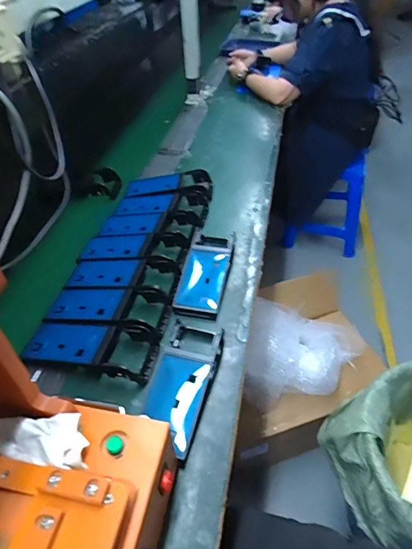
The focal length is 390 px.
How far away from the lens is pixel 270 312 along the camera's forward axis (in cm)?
113.6

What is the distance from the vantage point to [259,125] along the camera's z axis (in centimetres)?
128.8

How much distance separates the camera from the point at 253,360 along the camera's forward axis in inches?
40.18

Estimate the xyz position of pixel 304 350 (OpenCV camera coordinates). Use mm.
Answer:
(287, 223, 1134)

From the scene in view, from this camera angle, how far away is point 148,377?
1.930 feet

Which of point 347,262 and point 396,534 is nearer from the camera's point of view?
point 396,534

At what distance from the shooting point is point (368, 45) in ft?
4.40

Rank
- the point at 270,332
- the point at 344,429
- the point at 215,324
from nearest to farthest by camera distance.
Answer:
the point at 215,324 → the point at 344,429 → the point at 270,332

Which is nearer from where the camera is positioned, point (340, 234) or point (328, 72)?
point (328, 72)

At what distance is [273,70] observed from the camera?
1.69 m

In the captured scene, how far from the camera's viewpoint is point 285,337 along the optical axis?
1.07m

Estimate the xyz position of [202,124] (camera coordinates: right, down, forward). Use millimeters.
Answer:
(-11, -498, 1288)

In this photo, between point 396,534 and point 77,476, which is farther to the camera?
point 396,534

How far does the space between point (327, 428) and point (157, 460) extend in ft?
1.98

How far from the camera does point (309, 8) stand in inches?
52.70

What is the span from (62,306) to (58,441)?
34.1 cm

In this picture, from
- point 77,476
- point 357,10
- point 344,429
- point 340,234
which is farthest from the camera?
point 340,234

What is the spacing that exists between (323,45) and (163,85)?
0.57 meters

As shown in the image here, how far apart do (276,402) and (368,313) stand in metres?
1.01

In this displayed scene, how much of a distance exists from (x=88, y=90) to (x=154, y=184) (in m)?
0.63

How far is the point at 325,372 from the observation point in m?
1.02

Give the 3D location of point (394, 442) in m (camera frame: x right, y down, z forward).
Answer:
(0.544, 0.484, 1.119)

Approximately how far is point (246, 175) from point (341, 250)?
99.3 centimetres
